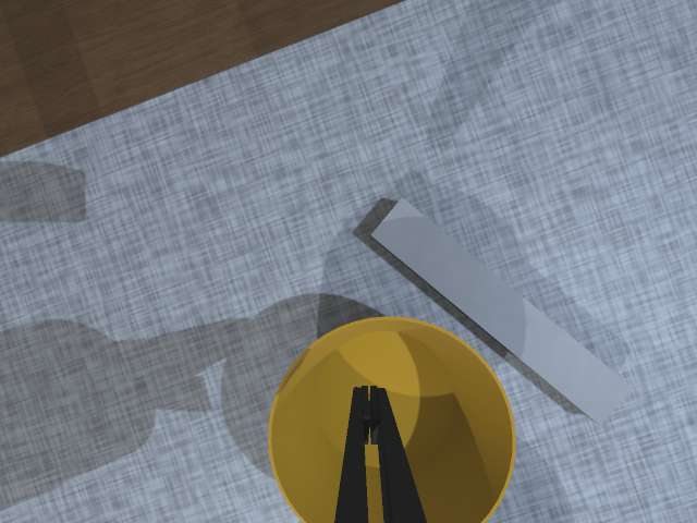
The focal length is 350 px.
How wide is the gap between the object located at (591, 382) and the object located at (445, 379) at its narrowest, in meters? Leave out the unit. 0.02
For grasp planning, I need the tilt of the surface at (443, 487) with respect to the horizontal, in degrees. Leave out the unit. 72
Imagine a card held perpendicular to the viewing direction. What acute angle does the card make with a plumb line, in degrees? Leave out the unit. 88
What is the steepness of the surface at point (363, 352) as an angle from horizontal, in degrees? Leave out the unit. 0
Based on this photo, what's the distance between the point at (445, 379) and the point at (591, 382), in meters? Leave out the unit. 0.08
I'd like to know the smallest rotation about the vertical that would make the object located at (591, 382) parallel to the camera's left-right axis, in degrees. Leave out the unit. 40
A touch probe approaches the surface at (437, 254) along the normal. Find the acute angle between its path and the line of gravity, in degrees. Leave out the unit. 0
